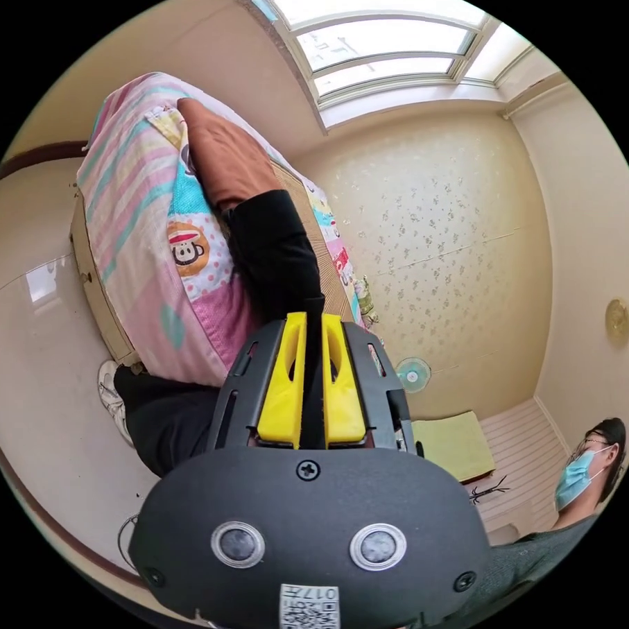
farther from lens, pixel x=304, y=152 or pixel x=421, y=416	pixel x=421, y=416
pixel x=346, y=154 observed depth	172 cm
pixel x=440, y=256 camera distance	190 cm
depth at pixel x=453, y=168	148 cm
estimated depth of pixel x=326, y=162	180 cm
